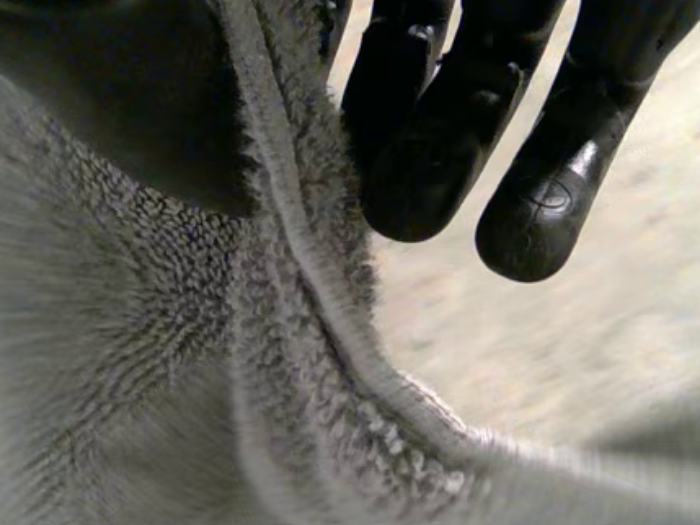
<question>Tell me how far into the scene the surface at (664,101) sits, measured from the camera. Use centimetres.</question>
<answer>Looks like 65.0 centimetres.</answer>
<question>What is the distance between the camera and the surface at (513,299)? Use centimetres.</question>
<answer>Roughly 58.2 centimetres from the viewpoint.</answer>
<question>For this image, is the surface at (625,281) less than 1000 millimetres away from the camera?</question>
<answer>yes</answer>
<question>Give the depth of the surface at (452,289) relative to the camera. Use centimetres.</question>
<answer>Estimated at 58.5 centimetres.</answer>
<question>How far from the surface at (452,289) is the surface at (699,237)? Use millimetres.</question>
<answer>Roughly 238 millimetres.</answer>
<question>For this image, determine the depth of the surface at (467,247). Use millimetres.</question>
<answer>It's about 599 millimetres away.</answer>
